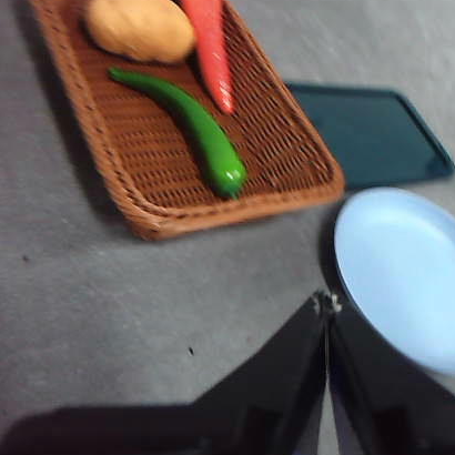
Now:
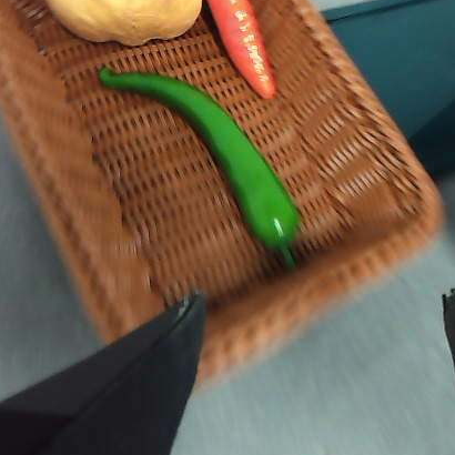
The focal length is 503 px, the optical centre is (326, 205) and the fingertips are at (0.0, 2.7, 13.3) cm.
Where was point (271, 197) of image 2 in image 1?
[228, 158]
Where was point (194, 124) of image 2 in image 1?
[175, 112]
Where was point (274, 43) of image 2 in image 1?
[235, 80]
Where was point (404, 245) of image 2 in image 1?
[318, 194]
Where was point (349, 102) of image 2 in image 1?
[285, 115]
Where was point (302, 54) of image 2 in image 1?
[255, 86]
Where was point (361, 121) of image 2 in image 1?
[293, 127]
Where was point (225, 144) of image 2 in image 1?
[199, 124]
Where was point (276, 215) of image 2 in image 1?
[230, 170]
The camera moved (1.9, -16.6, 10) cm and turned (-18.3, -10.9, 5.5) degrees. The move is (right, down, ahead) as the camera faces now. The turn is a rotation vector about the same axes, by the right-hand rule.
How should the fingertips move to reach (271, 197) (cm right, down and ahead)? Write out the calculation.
Match in image 1: (228, 158)
Lens distortion: small
Corrected for the turn = (228, 158) rotated by (18.3, 10.9, -5.5) degrees = (309, -7)
Disparity in y = -7 − 197 = -204 px
Pixels from centre = -7 − 205 = -212 px
Depth = (focal length × move down − pixels from centre × move ahead) / disparity = (503 × (-16.6) − (-212) × 10) / (-204) = (-8349.8 − (-2120)) / (-204) = -6229.8 / (-204) = 30.5 cm
Right of the camera = (x − centre x) × depth / focal length = (271 − 326) × 30.5 / 503 = -3.3 cm
Down from the camera = (y − centre y) × depth / focal length = (197 − 205) × 30.5 / 503 = -0.5 cm
From the fingertips = (right, down, depth) − fingertips = (-3.3, -0.5, 30.5) − (0.0, 2.7, 13.3) = (-3.3, -3.2, 17.2) cm
Between the fingers? no
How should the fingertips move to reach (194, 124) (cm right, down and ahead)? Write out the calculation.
Match in image 1: (175, 112)
Lens distortion: small
Corrected for the turn = (175, 112) rotated by (18.3, 10.9, -5.5) degrees = (248, -51)
Disparity in y = -51 − 124 = -175 px
Pixels from centre = -51 − 205 = -256 px
Depth = (focal length × move down − pixels from centre × move ahead) / disparity = (503 × (-16.6) − (-256) × 10) / (-175) = (-8349.8 − (-2560)) / (-175) = -5789.8 / (-175) = 33.1 cm
Right of the camera = (x − centre x) × depth / focal length = (194 − 326) × 33.1 / 503 = -8.7 cm
Down from the camera = (y − centre y) × depth / focal length = (124 − 205) × 33.1 / 503 = -5.3 cm
From the fingertips = (right, down, depth) − fingertips = (-8.7, -5.3, 33.1) − (0.0, 2.7, 13.3) = (-8.7, -8.0, 19.8) cm
Between the fingers? no
